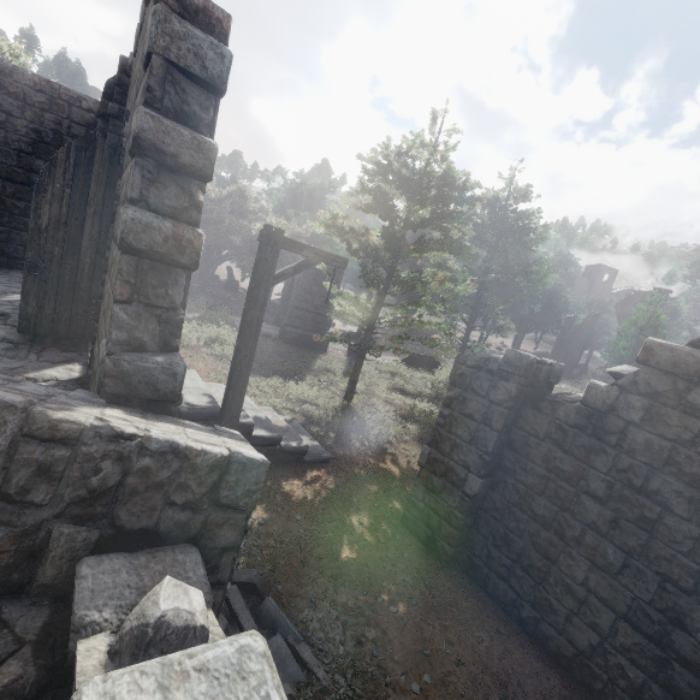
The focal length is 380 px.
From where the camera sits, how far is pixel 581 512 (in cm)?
565

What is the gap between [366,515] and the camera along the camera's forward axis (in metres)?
7.78

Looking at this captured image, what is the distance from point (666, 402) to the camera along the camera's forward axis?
5042 mm

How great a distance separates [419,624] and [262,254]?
240 inches

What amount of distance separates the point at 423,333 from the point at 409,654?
146ft

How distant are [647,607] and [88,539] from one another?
652 centimetres

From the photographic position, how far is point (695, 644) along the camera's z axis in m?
4.50

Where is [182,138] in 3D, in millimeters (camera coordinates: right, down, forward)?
(-1703, -2144, 4036)

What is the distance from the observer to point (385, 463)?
10.2 meters

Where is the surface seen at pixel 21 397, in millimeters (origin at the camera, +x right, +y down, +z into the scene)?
(-2234, 328, 2671)

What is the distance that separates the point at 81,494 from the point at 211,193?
29309 mm

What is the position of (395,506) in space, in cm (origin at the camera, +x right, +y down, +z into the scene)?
(101, 347, 837)

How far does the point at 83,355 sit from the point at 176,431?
16.8 ft

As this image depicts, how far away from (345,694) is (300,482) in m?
4.10

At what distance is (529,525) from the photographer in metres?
6.20

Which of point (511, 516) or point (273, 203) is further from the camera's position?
point (273, 203)

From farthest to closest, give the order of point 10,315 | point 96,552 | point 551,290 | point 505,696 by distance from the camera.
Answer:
1. point 551,290
2. point 10,315
3. point 505,696
4. point 96,552

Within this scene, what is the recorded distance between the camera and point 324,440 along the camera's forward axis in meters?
10.3

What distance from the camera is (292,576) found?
575 centimetres

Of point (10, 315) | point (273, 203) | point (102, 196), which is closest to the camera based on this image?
point (102, 196)

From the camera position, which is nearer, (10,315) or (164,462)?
(164,462)

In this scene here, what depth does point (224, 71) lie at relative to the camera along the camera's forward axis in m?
4.18

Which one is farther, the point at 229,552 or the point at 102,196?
the point at 102,196
